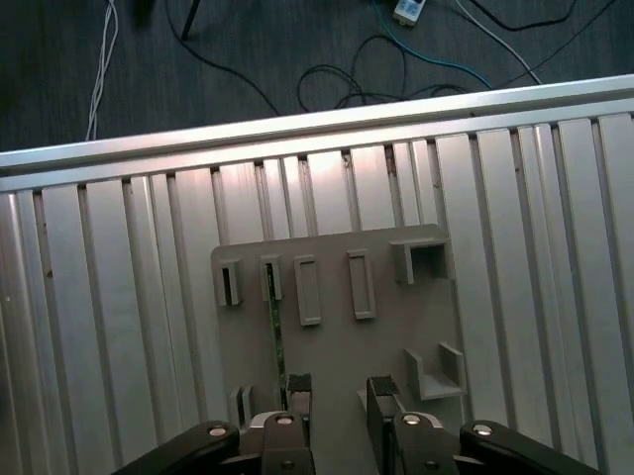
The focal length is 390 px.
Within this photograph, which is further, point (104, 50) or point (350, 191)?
point (104, 50)

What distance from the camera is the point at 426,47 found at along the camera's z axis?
47.42 inches

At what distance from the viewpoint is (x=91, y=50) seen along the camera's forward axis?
117.3 centimetres

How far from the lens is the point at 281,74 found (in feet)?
3.888

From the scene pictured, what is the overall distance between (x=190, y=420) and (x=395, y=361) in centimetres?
18.9

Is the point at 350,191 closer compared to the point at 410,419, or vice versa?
the point at 410,419

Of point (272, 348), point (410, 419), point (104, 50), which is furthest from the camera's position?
point (104, 50)

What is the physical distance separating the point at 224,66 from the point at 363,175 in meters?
1.001

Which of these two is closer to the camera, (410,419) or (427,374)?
(410,419)

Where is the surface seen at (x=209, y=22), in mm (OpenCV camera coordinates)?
(-321, -672, 1182)

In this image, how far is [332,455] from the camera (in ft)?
1.134

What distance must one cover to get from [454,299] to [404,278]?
6.8cm

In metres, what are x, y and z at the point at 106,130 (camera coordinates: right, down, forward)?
(-0.624, -0.338, 1.163)

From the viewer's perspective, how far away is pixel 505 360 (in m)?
0.359

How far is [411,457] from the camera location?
0.094 meters

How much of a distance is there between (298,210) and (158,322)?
0.159 m

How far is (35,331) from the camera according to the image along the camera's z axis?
1.125 feet

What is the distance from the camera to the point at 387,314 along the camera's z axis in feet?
1.141

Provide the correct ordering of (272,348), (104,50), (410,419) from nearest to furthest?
(410,419), (272,348), (104,50)

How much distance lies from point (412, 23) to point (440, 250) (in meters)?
1.119

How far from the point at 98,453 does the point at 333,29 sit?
122.3 cm

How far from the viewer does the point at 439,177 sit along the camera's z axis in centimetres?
36.4

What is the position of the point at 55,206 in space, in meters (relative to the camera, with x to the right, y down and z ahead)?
(-0.232, -0.033, 0.347)
